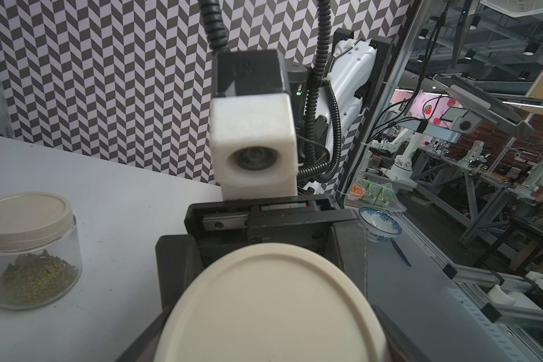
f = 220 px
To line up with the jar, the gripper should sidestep left.
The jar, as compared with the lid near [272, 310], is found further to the left in the image.
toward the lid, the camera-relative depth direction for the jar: closer
